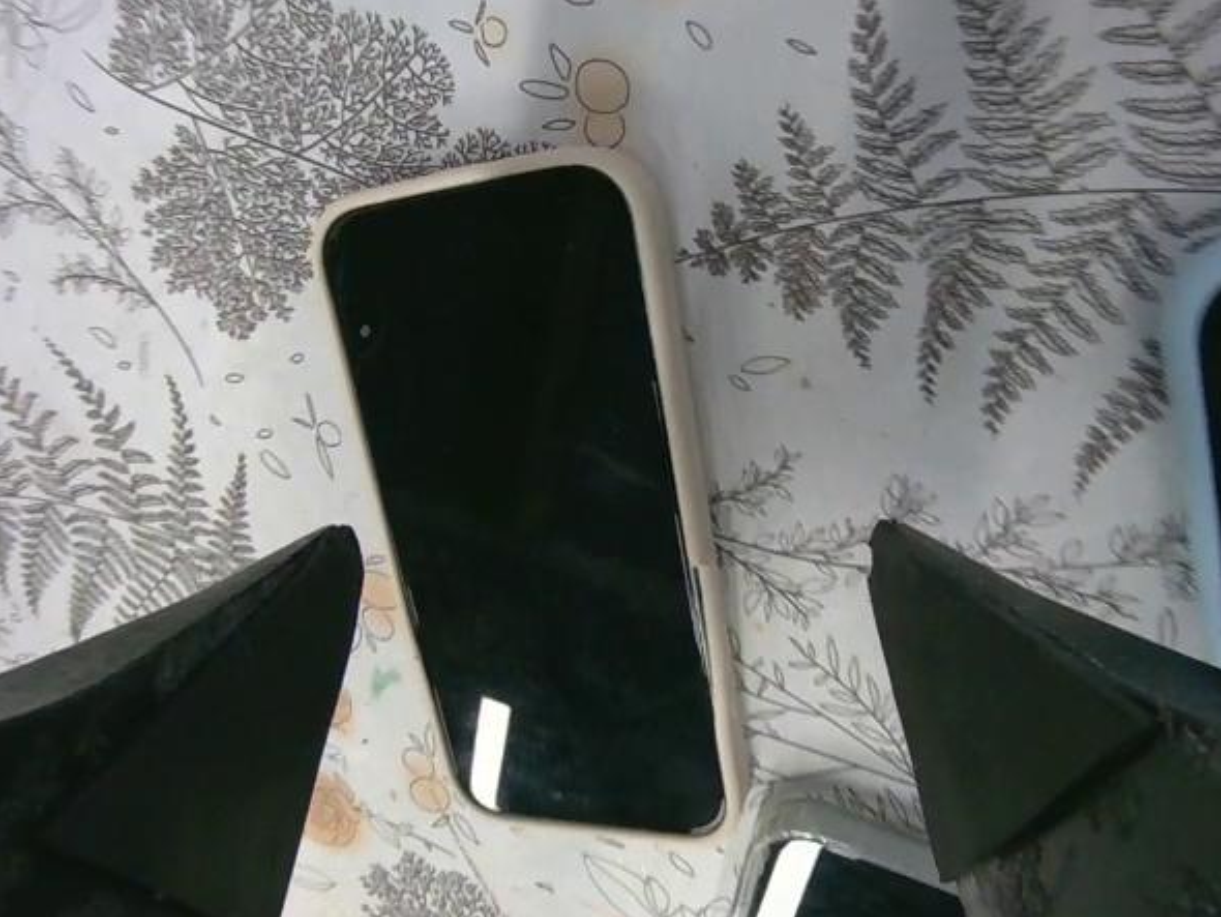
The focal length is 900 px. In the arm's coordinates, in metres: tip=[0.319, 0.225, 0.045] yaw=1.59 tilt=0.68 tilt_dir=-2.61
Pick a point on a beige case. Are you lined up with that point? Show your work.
Beige case: at (528, 487)
Going straight down, the gripper lands at: (665, 490)
Gap right in the image ≈ -0.029 m
Gap up in the image ≈ -0.002 m
Image right, in the arm's axes = (cos(yaw), sin(yaw)) = (cos(1.59), sin(1.59)) = (-0.019, 1.000)
Image up, in the arm's axes = (-sin(yaw), cos(yaw)) = (-1.000, -0.019)
Move = gap right × image right + gap up × image up = -0.029 × (-0.019, 1.000) + (-0.002) × (-1.000, -0.019) = (0.003, -0.029) m
New position = tip + move = (0.319, 0.225) + (0.003, -0.029) = (0.322, 0.196) m
Length of the move = √(0.003² + (-0.029)²) = 0.029 m
Lined up (within 0.02 m)? 0.029 ≥ 0.02, so no
